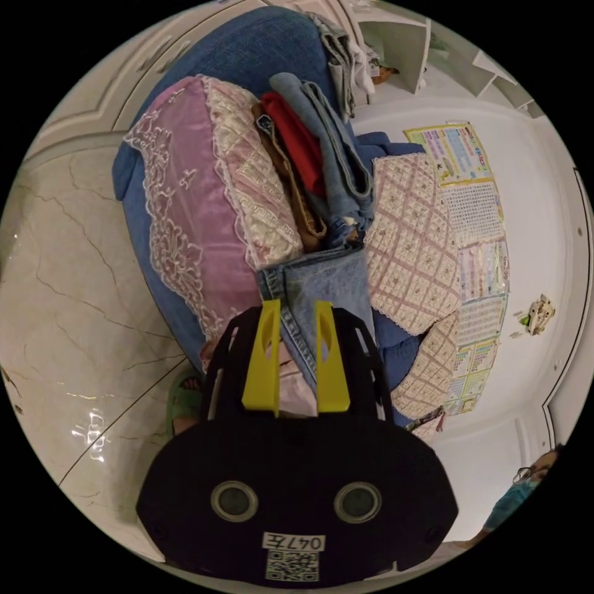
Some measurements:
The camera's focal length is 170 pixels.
What depth does the camera see the spot at pixel (x=280, y=153) at? Use mm. 303 millimetres.
depth of the spot at pixel (x=223, y=247)
Use mm. 305 millimetres.
From where the camera stands, is the spot at pixel (x=203, y=228) or the spot at pixel (x=286, y=247) closer? The spot at pixel (x=203, y=228).
